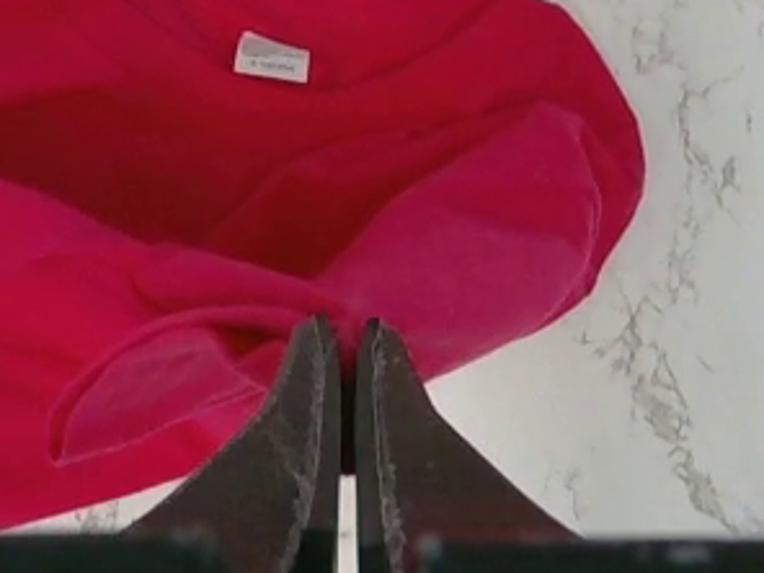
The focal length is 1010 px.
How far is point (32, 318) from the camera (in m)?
0.326
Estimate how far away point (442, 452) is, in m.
0.096
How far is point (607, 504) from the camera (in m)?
0.370
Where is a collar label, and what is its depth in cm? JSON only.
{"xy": [274, 58], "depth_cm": 36.0}
